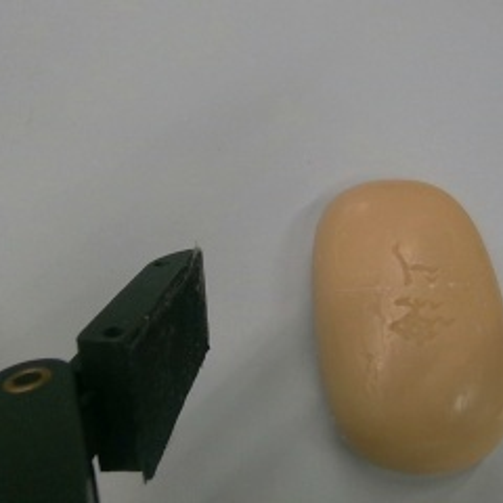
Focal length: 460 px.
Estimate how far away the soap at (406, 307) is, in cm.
14.0
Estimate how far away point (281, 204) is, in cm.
17.3
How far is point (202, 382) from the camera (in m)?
0.144
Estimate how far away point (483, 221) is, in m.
0.172
